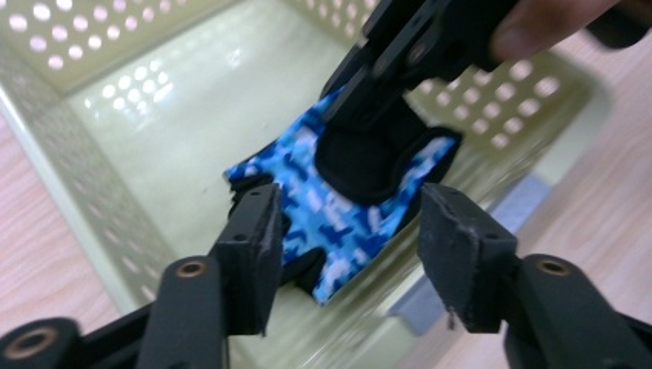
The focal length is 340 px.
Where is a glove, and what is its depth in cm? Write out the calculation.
Pixel: (349, 174)
Edge pixels: (294, 123), (396, 233)
Size in the image = sqrt((396 - 294)**2 + (233 - 123)**2) = 150 px
Physical size ~ 8.0 cm
Depth = focal length * physical size / size in the image = 340 * 8.0 / 150 = 18.1 cm
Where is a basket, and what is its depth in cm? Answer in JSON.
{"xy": [157, 86], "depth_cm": 25.8}
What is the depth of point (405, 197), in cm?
16.8
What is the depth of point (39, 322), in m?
0.057
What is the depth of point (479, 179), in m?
0.216
